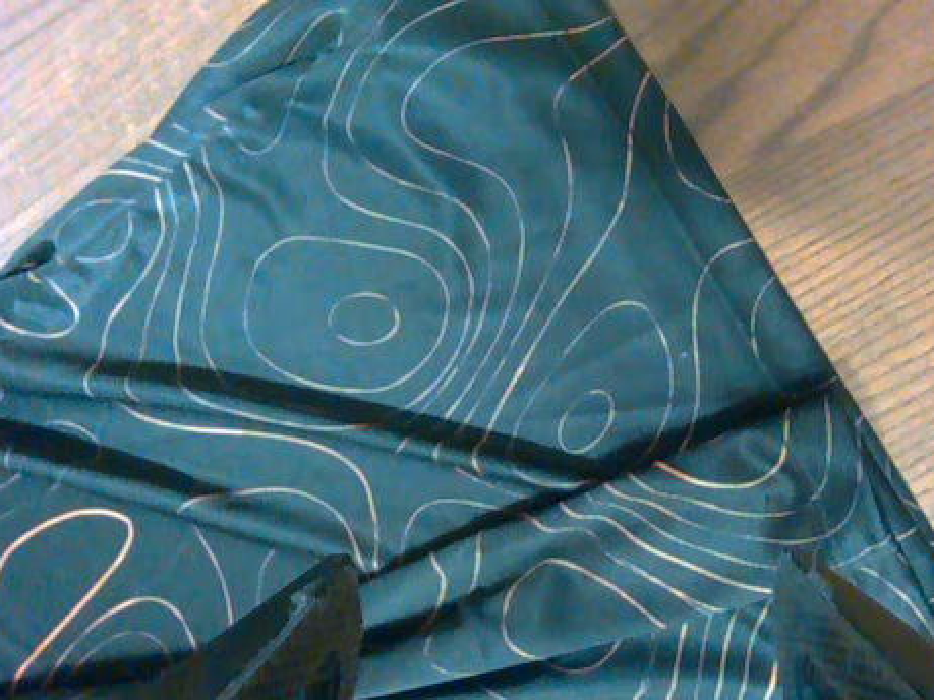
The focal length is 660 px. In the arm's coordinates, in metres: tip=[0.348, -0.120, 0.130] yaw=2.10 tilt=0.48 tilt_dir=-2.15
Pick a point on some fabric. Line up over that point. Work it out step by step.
Fabric: at (393, 332)
Going straight down, the gripper lands at: (650, 465)
Gap right in the image ~ -0.097 m
Gap up in the image ~ 0.045 m
Image right, in the arm's axes = (cos(yaw), sin(yaw)) = (cos(2.10), sin(2.10)) = (-0.505, 0.863)
Image up, in the arm's axes = (-sin(yaw), cos(yaw)) = (-0.863, -0.505)
Move = gap right * image right + gap up * image up = -0.097 * (-0.505, 0.863) + 0.045 * (-0.863, -0.505) = (0.010, -0.106) m
New position = tip + move = (0.348, -0.120) + (0.010, -0.106) = (0.358, -0.226) m
Length of the move = sqrt(0.010**2 + (-0.106)**2) = 0.106 m
Lined up before moving (within 0.02 m)? 0.106 >= 0.02, so no
